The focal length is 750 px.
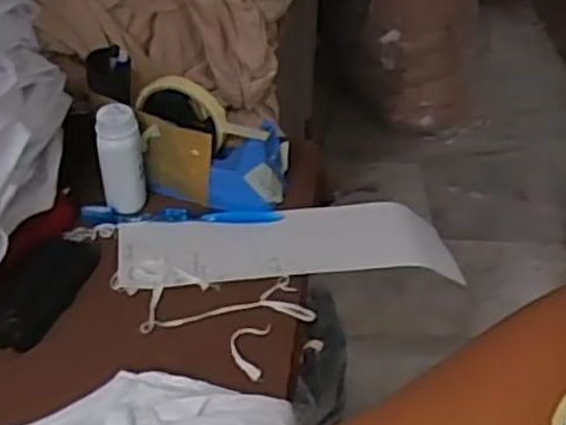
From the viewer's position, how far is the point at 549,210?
1865 millimetres

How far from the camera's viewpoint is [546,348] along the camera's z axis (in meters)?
0.386

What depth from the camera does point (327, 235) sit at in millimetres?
676

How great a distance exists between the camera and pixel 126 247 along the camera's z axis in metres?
0.654

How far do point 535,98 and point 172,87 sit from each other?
170.2cm

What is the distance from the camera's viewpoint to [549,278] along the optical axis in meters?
1.714

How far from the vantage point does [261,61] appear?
866 millimetres

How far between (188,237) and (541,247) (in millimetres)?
1304

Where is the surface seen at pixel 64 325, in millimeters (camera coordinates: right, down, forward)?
(-172, 88, 584)

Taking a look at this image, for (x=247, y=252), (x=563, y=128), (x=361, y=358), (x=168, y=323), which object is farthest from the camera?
(x=563, y=128)

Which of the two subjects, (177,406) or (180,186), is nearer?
(177,406)

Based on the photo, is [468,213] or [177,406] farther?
[468,213]

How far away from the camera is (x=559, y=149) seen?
6.788ft

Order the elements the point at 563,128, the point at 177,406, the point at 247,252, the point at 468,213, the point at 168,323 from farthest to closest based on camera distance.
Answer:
1. the point at 563,128
2. the point at 468,213
3. the point at 247,252
4. the point at 168,323
5. the point at 177,406

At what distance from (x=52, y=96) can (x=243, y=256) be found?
0.726 feet

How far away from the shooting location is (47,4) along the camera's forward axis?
27.18 inches

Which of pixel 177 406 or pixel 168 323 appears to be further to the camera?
pixel 168 323

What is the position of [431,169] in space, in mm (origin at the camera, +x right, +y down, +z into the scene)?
(380, -112, 1966)

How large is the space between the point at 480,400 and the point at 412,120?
5.474 ft

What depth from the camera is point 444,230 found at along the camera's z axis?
1822 millimetres

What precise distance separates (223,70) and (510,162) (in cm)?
134.0

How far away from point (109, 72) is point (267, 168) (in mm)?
166

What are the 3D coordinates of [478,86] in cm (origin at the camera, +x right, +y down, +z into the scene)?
(52.7, -34.2, 207.6)
